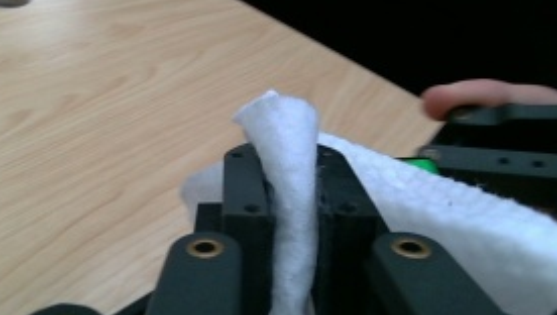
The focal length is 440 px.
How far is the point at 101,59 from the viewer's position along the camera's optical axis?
355 mm

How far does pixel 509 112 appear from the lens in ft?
0.530

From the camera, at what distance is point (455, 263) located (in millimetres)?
72

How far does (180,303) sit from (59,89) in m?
0.295

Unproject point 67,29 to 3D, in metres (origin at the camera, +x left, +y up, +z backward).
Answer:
(0.188, 0.114, -0.376)

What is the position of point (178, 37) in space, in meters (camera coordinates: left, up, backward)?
(0.098, 0.117, -0.425)

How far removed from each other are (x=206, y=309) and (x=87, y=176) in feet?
0.722

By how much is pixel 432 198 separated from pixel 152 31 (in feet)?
1.238

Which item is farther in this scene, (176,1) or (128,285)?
(176,1)

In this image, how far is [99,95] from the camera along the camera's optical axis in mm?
316

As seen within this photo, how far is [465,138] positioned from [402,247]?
4.07 inches

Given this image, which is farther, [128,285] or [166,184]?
[166,184]

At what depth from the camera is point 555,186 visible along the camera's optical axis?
0.150m

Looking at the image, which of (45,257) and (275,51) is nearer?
(45,257)

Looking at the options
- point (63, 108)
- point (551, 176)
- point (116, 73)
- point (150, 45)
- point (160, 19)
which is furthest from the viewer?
point (160, 19)

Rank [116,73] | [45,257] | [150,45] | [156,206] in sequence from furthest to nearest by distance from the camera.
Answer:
[150,45] > [116,73] > [156,206] > [45,257]

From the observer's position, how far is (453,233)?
0.313 feet

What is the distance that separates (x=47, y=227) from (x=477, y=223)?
20.4cm

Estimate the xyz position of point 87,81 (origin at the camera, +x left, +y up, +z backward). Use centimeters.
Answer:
(14.6, 5.8, -32.5)

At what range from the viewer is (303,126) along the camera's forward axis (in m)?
0.107

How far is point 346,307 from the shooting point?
0.276 feet

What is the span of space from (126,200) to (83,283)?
60mm

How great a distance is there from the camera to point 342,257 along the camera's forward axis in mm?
82
